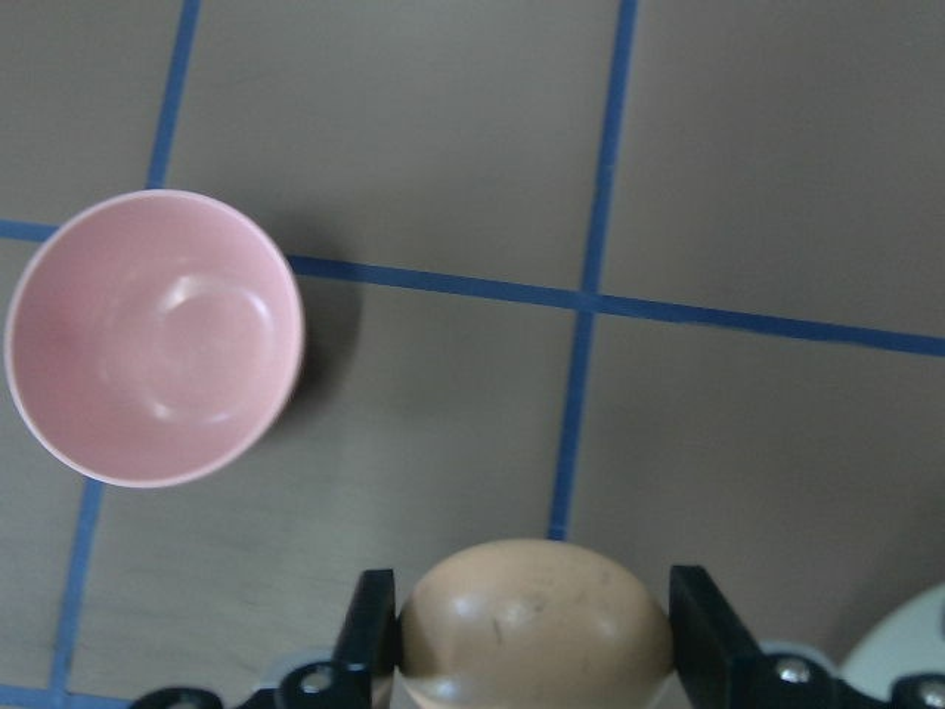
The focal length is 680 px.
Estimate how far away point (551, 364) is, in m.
0.37
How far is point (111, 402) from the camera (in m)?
0.36
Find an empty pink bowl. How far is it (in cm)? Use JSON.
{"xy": [155, 338], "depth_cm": 37.0}
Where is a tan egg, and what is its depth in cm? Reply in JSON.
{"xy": [532, 619], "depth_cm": 13.9}
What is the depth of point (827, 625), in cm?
35.4
